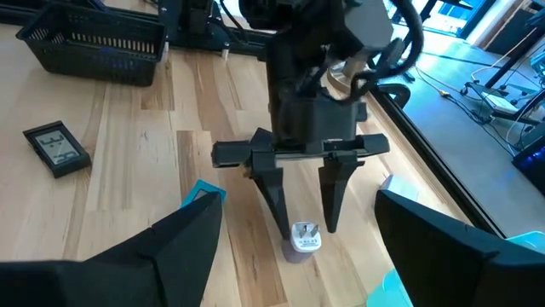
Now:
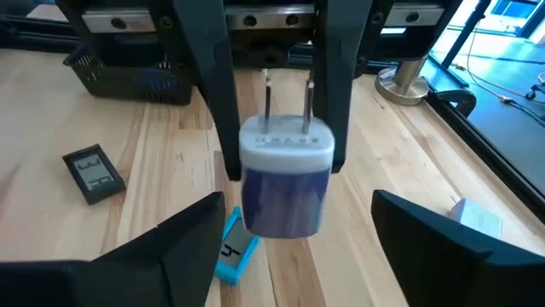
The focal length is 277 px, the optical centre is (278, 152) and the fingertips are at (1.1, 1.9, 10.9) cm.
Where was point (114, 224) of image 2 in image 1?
[82, 197]
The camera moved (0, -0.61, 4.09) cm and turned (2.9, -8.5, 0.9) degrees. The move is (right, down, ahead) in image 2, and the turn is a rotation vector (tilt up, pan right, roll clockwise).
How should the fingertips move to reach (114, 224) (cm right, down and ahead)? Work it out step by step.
In image 1: (82, 197)
Lens distortion: small
Corrected for the turn = (82, 197) rotated by (-2.9, 8.5, -0.9) degrees = (137, 210)
Shift in x = 137 - 114 = 23 px
Pixels from centre = 137 - 278 = -141 px
Depth = (focal length * move right - pixels from centre * move ahead) / shift = (277 * 0 - (-141) * 4.09) / 23 = (0 - (-576.69)) / 23 = 576.69 / 23 = 25.1 cm
Right of the camera ≈ -15.0 cm
Down from the camera ≈ 6.6 cm
Offset = (right, down, depth) - fingertips = (-15.0, 6.6, 25.1) - (1.1, 1.9, 10.9) = (-16.1, 4.7, 14.2) cm
Between the fingers? no
